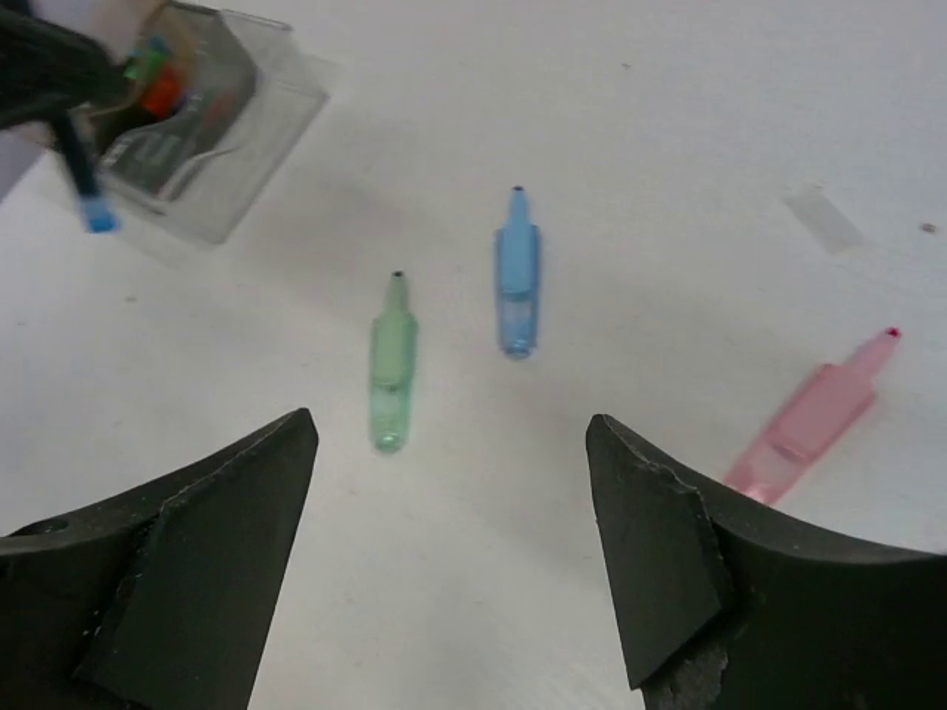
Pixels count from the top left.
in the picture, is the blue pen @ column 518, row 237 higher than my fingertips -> yes
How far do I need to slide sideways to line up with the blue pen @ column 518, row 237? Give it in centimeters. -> right by 3.2 centimeters
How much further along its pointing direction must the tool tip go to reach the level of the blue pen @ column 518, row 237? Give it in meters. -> 0.198 meters
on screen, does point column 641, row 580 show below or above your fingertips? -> below
